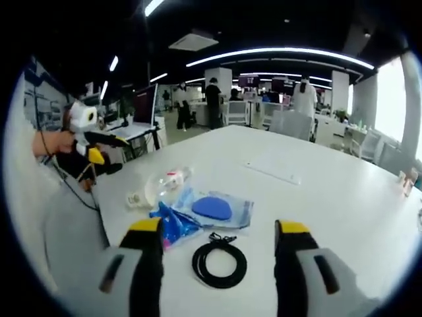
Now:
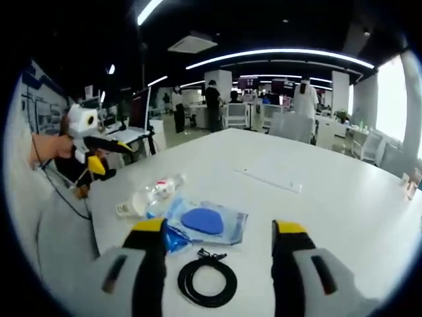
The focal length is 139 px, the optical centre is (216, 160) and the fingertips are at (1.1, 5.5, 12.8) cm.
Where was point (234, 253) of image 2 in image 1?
[242, 236]
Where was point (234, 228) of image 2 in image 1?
[241, 214]
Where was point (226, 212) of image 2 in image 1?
[233, 201]
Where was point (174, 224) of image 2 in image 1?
[185, 211]
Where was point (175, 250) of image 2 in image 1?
[187, 235]
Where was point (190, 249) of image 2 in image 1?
[202, 234]
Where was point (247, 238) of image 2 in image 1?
[254, 223]
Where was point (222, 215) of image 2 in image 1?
[230, 203]
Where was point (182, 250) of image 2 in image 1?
[194, 235]
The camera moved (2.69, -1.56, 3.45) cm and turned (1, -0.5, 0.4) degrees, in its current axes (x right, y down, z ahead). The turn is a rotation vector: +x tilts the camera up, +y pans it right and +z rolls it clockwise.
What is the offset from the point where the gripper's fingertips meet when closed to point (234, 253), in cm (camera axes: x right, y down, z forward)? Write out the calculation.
In image 1: (242, 236)
Lens distortion: too large to triangulate
Depth ≈ 24.9 cm
Right of the camera ≈ 3.8 cm
Down from the camera ≈ 20.0 cm
Offset = (right, down, depth) - fingertips = (3.8, 20.0, 24.9) - (1.1, 5.5, 12.8) = (2.7, 14.5, 12.1) cm
Would closing now pinch that exact spot? no
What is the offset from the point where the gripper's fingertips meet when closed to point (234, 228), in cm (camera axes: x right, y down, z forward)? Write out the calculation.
In image 1: (241, 214)
Lens distortion: too large to triangulate
Depth ≈ 29.9 cm
Right of the camera ≈ 4.2 cm
Down from the camera ≈ 16.0 cm
Offset = (right, down, depth) - fingertips = (4.2, 16.0, 29.9) - (1.1, 5.5, 12.8) = (3.1, 10.5, 17.1) cm
Would closing now pinch that exact spot? no
